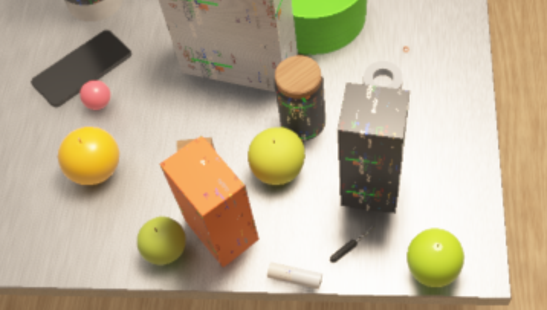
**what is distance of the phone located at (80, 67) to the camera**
1230 mm

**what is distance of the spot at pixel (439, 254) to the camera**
965 mm

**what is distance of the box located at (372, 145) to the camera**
921 mm

